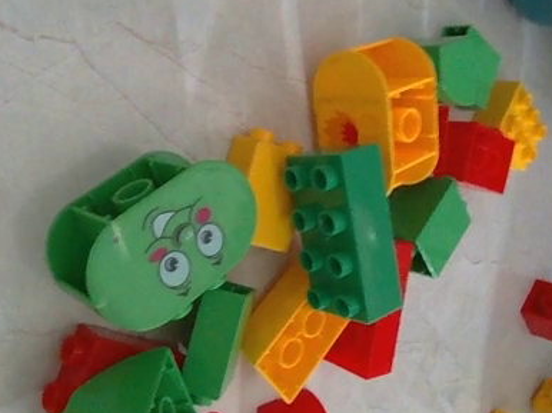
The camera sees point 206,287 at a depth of 0.180m.
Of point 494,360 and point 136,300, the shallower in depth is point 136,300.
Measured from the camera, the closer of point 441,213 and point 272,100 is point 272,100.
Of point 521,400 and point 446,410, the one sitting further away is point 521,400.
